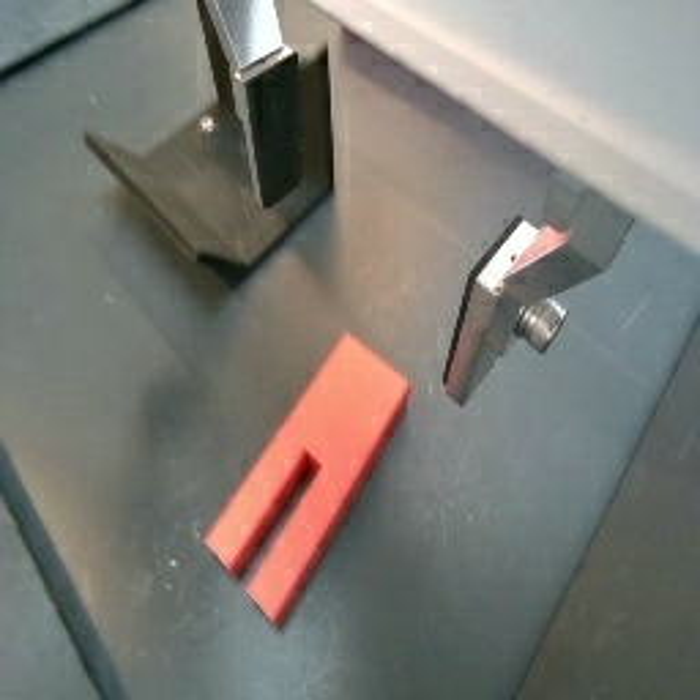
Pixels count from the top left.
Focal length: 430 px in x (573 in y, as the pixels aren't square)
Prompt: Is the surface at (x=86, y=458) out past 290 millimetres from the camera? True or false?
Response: False

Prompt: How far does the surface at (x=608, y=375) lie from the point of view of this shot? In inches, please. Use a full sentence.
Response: The surface at (x=608, y=375) appears at a camera distance of 8.8 inches.

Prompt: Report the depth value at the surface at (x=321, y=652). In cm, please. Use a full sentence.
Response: Along the camera's viewing axis, the surface at (x=321, y=652) is 17.5 centimetres out.

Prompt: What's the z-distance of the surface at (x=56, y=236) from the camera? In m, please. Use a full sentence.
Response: From the viewpoint of this photo, the surface at (x=56, y=236) is 0.283 metres away.

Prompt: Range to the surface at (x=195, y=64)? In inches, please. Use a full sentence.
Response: The surface at (x=195, y=64) has a depth from the camera of 14.4 inches.

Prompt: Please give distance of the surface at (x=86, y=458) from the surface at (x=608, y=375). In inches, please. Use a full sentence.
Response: As the crow flies, the surface at (x=86, y=458) to the surface at (x=608, y=375) is 10.7 inches.

